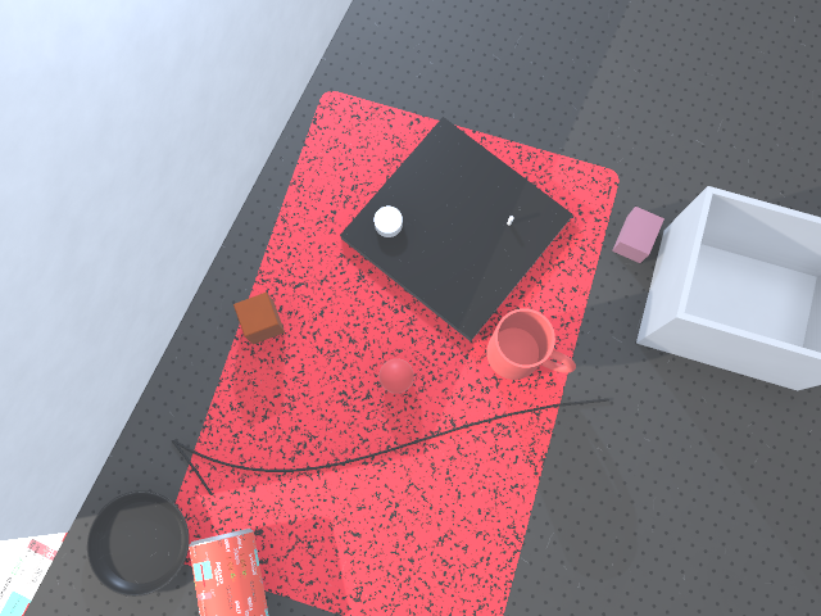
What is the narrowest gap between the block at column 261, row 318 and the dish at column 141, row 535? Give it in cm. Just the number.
21
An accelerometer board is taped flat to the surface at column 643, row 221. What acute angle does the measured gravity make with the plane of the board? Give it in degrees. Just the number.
90
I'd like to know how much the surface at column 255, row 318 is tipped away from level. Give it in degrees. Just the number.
0
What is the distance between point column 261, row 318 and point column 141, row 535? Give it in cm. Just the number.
30
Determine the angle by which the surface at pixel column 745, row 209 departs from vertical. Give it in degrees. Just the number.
1
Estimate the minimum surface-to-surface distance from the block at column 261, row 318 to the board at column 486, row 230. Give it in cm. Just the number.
12
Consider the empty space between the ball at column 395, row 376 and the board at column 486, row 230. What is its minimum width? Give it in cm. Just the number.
7
